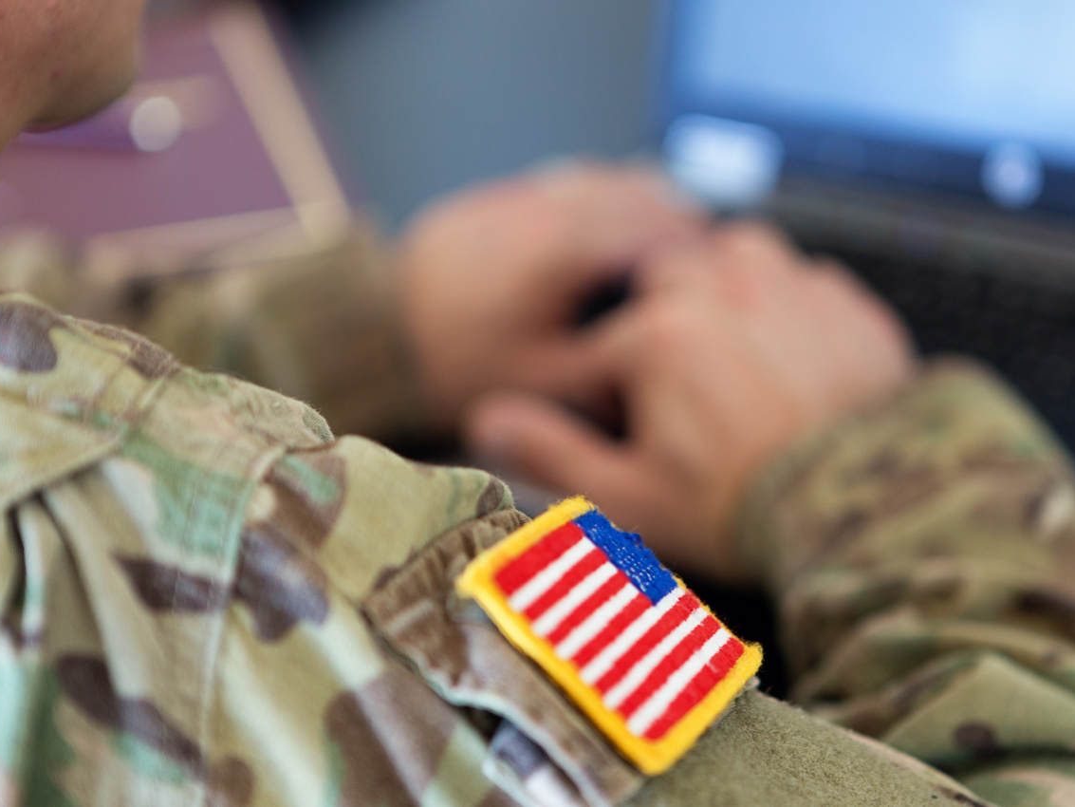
measured depth of the american flag patch near 613,631: 32.3 centimetres
